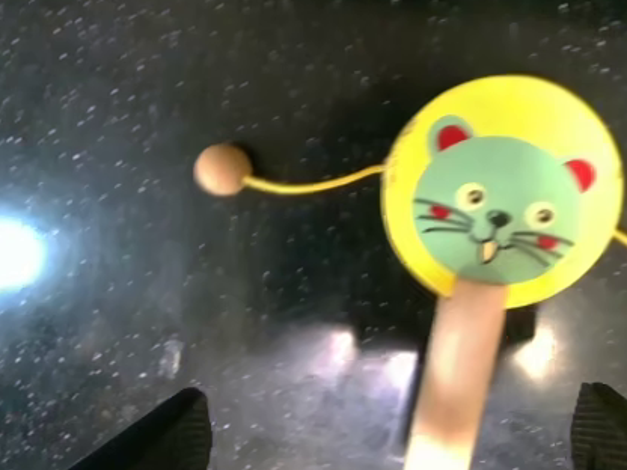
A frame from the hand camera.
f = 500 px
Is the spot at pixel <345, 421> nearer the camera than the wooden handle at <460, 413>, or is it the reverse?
wooden handle at <460, 413>

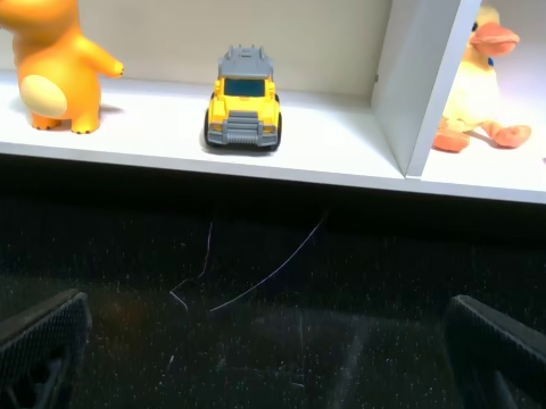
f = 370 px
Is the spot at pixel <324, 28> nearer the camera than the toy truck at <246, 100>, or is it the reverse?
toy truck at <246, 100>

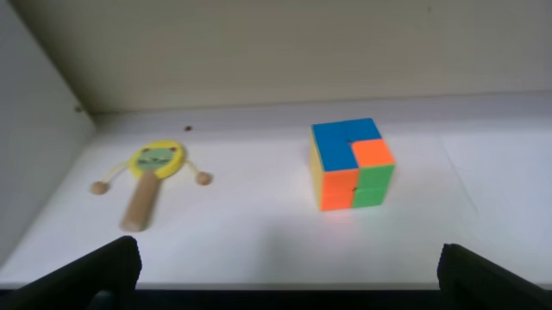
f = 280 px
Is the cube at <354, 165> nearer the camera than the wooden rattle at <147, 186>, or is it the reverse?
cube

